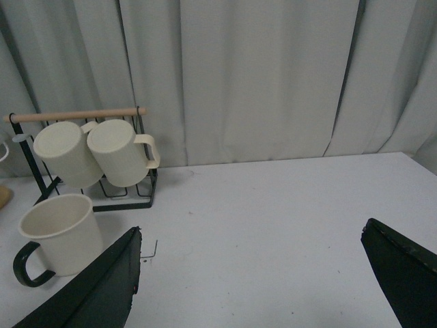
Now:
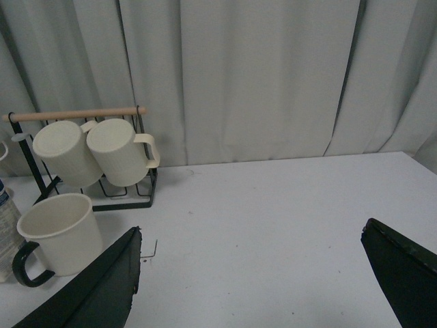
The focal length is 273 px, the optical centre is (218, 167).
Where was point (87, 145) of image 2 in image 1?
[88, 145]
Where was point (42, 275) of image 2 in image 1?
[43, 275]
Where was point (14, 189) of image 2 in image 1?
[14, 190]
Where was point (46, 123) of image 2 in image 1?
[47, 124]
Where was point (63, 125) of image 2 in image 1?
[63, 126]
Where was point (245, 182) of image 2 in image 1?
[245, 182]
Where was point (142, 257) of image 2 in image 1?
[142, 258]
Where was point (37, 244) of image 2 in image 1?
[38, 245]
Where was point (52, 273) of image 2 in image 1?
[53, 273]
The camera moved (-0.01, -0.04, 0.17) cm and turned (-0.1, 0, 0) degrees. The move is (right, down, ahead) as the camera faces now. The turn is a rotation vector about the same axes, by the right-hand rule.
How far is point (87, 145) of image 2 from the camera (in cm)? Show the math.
Match in image 1: (88, 145)
Lens distortion: small
Without the rotation = (88, 145) rotated by (0.1, 0, 0) degrees = (88, 145)
Parallax in x = 88 − 87 = 1 px, too small to triangulate
Estimated depth ≈ 42.5 cm
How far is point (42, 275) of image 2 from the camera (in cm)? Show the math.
Match in image 1: (43, 275)
Lens distortion: small
Without the rotation = (43, 275) rotated by (0.1, 0, 0) degrees = (43, 274)
Parallax in x = 43 − 42 = 1 px, too small to triangulate
Estimated depth ≈ 36.5 cm
